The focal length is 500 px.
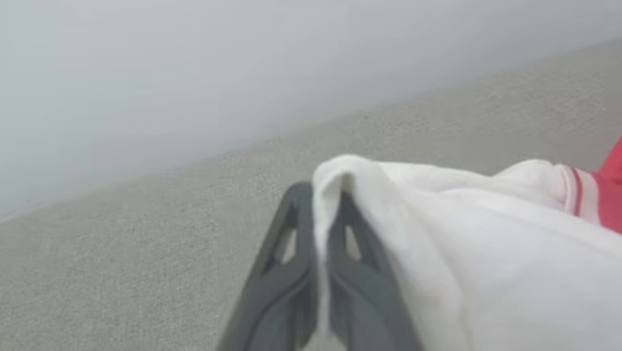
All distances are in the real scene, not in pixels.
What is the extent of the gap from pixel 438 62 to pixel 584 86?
25.1 cm

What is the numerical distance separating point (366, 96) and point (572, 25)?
29.1cm

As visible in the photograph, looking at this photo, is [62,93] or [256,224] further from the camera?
[62,93]

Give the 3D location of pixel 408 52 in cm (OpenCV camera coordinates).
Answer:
(12.3, -15.4, 60.5)

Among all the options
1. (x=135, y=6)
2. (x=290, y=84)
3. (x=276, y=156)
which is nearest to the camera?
(x=276, y=156)

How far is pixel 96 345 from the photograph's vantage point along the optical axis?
0.298m

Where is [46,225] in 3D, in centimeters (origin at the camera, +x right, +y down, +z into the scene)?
(-22.2, 4.2, 42.9)

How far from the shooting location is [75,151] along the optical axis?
616mm

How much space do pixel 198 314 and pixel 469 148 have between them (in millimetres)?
218

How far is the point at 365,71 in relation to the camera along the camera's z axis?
610 mm

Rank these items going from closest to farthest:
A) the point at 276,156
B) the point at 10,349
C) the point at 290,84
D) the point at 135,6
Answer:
the point at 10,349
the point at 276,156
the point at 135,6
the point at 290,84

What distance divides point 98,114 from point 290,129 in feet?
0.752

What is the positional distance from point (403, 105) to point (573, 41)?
1.160 feet

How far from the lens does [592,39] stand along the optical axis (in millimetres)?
636

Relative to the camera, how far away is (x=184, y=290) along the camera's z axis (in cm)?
31.5

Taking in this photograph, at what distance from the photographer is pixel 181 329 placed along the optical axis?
29.1cm

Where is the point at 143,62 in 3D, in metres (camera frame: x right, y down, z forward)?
(-0.187, -0.128, 0.562)

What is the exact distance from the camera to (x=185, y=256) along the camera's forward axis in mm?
341

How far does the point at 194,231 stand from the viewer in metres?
0.362

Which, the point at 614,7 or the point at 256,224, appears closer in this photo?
the point at 256,224

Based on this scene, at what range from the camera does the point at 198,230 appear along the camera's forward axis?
0.362 metres

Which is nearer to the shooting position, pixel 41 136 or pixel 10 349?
pixel 10 349

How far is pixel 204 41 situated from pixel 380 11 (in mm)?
207
